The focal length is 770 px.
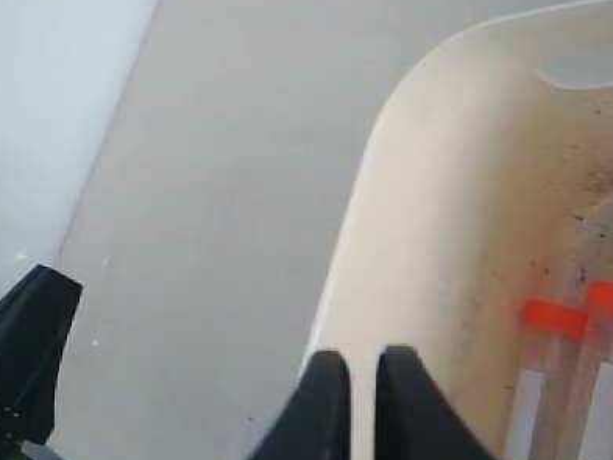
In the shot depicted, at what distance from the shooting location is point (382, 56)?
55.3cm

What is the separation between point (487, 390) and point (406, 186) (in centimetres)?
12.0

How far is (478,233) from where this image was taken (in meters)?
0.36

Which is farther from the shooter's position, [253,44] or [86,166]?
[86,166]

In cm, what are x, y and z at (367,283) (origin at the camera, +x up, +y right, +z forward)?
(-2.3, 2.6, 32.8)

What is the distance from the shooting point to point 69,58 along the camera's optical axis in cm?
80.2

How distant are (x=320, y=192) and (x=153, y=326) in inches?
7.57

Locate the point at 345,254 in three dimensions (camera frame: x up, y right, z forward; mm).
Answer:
(-10, 16, 321)

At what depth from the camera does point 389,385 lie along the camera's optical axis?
103 millimetres

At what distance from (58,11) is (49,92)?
0.08 meters

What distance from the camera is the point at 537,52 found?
29.1 centimetres

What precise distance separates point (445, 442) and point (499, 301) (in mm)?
300

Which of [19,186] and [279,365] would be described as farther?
[19,186]

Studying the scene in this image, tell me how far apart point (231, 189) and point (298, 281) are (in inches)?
5.20

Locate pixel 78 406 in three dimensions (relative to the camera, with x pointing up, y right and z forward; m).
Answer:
(-0.148, -0.191, 0.675)

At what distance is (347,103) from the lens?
56.4 centimetres

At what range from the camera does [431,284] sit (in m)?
0.35

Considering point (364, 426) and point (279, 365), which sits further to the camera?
point (279, 365)

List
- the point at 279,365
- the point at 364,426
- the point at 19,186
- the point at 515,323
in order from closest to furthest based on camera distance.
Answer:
the point at 364,426, the point at 515,323, the point at 279,365, the point at 19,186

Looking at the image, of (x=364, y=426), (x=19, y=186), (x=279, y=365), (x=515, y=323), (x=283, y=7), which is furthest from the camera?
(x=19, y=186)

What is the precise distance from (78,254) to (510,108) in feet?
1.82

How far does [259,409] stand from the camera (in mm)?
517

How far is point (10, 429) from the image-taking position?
346 millimetres
